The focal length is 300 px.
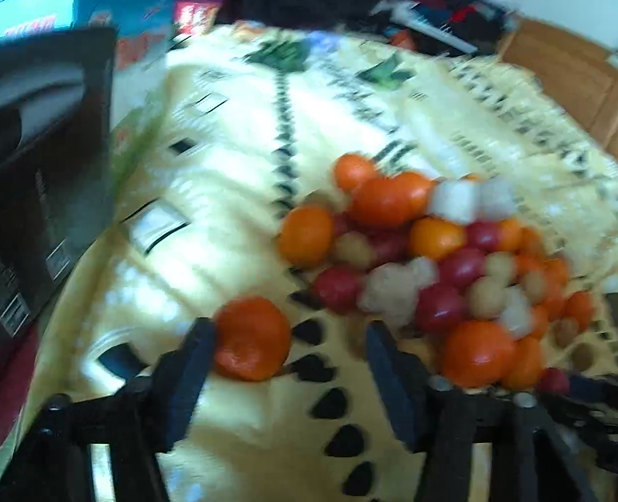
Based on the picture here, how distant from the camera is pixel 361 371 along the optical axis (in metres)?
0.14

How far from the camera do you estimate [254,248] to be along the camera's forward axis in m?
0.17

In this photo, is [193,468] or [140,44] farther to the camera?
[140,44]

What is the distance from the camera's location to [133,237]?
0.15m

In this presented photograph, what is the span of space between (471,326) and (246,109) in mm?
285

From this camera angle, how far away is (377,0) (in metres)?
1.02

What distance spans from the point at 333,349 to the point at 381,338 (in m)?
0.04

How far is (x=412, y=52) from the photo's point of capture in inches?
44.29

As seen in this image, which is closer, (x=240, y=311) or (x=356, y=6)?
(x=240, y=311)

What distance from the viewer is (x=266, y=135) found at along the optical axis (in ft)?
0.89

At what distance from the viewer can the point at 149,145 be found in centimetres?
22.1

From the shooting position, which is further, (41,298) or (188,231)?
(188,231)

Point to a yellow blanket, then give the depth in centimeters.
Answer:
(246,437), 10.2 centimeters

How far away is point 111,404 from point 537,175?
2.070 feet

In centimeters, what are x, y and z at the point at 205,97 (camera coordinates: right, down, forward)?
(-11.8, -17.8, 30.4)

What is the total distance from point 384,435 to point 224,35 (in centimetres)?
93.1

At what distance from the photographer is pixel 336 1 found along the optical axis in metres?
1.02

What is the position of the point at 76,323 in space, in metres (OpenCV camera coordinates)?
(-0.101, 0.032, 0.101)
